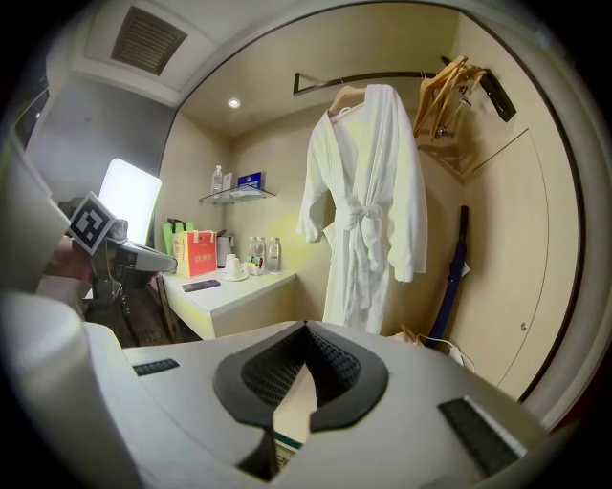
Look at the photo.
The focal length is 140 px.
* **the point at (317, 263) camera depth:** 0.83 m
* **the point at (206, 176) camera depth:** 0.95 m
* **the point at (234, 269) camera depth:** 0.69 m
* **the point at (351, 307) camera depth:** 0.41 m
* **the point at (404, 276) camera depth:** 0.31 m
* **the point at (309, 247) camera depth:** 0.84 m
